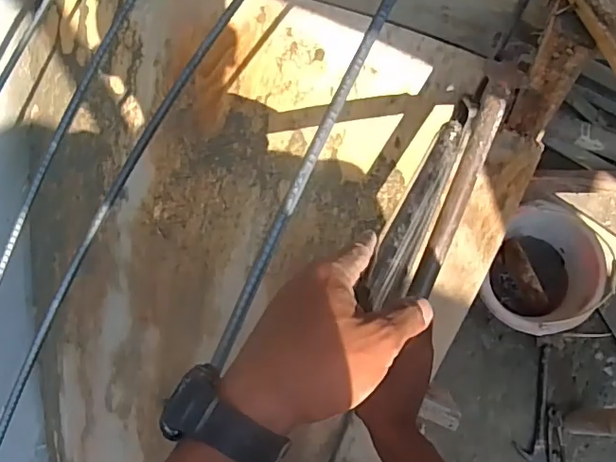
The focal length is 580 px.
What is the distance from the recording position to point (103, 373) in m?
1.043

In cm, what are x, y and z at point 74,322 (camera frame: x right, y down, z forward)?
(-43.9, 16.2, 102.0)

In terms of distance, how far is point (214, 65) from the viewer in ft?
2.403

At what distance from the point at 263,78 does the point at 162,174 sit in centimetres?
20.9

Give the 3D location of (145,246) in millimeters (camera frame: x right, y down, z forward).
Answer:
(-253, 20, 884)

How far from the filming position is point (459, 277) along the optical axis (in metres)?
0.726

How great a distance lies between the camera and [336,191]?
0.735 meters

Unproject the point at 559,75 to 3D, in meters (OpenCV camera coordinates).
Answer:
(0.233, -0.153, 0.499)

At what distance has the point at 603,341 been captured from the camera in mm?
1315

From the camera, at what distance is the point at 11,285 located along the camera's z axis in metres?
0.931

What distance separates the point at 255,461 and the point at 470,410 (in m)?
1.127

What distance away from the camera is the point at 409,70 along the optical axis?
655mm

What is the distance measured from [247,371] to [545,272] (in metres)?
1.180

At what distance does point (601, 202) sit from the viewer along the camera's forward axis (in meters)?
1.395

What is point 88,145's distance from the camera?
0.837m
